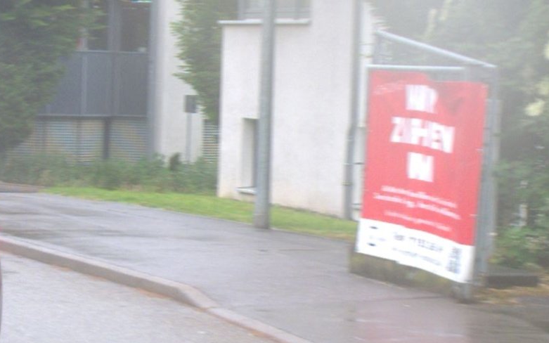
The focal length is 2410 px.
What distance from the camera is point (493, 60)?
2174cm

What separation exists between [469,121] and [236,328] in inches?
115

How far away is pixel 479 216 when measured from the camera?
59.8 feet

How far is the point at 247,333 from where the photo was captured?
16600mm

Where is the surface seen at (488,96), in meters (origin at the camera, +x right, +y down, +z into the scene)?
(1.60, -0.56, 18.18)

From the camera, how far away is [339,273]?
20347 mm

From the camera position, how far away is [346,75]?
34.5 meters

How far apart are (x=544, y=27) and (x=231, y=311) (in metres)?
4.46

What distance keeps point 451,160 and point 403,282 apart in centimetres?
119

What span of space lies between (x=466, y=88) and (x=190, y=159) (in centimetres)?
4467

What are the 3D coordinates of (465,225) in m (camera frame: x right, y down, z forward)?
(1.46, 0.41, 18.56)

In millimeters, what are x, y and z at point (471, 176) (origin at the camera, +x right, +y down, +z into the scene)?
(1502, 42, 18487)

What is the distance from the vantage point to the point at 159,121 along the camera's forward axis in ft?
209

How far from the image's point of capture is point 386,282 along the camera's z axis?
19.8 meters

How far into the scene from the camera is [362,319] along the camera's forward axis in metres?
17.1

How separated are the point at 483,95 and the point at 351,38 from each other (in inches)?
636

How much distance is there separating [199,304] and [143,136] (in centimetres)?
4549

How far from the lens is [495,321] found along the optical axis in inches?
701
